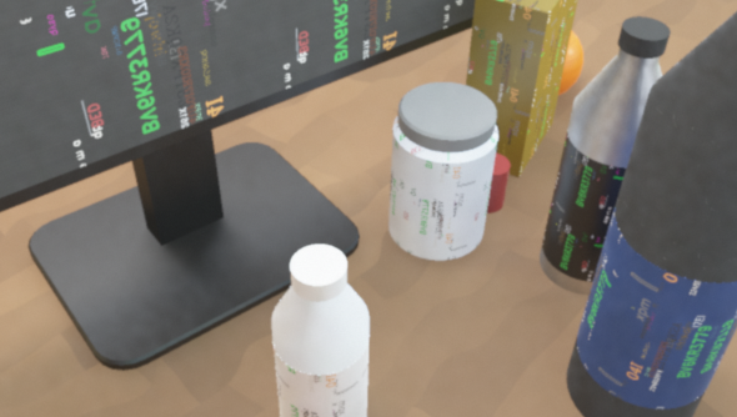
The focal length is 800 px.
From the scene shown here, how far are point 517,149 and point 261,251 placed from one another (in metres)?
0.240

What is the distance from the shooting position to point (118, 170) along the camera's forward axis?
2.345 feet

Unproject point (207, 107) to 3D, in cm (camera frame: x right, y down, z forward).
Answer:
(-11.4, -7.1, 57.1)

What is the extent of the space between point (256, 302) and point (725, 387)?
0.339 m

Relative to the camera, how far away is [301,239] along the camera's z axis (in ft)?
2.101

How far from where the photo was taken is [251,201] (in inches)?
26.47

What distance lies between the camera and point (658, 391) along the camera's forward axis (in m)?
0.479

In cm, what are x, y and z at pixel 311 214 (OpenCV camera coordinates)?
(-4.7, 0.5, 66.2)

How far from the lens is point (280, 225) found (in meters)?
0.652

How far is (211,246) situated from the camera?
0.633 metres

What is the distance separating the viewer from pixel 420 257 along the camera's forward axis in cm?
64.1

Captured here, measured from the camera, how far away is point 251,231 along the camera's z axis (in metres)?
0.646

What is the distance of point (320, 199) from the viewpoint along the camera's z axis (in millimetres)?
676

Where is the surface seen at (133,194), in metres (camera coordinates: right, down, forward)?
(-0.196, -0.012, 0.677)
